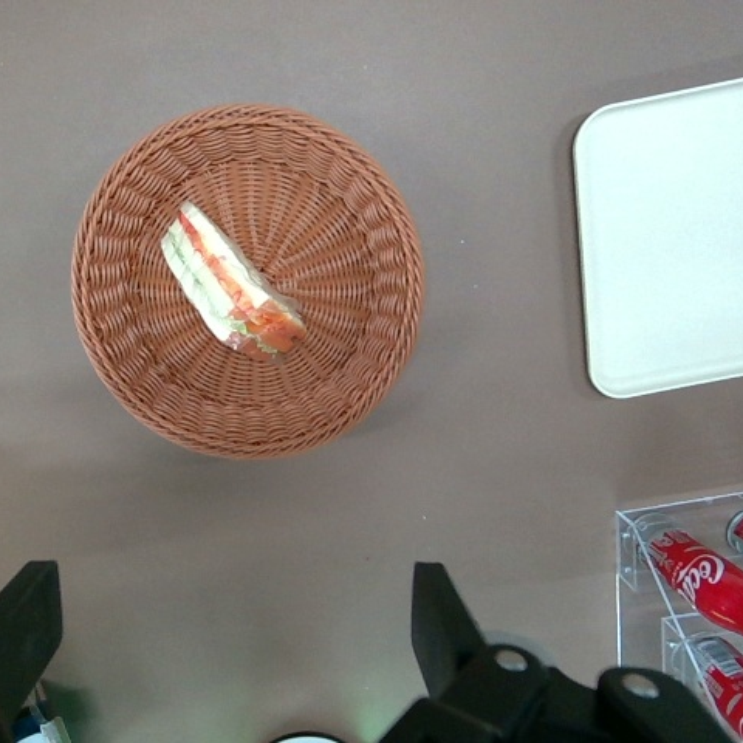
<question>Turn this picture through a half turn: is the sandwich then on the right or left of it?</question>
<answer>right</answer>
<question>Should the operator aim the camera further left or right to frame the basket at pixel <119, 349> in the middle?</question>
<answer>left</answer>
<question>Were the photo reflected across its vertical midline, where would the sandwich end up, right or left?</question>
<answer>right</answer>
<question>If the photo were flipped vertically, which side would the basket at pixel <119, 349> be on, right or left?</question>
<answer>left</answer>
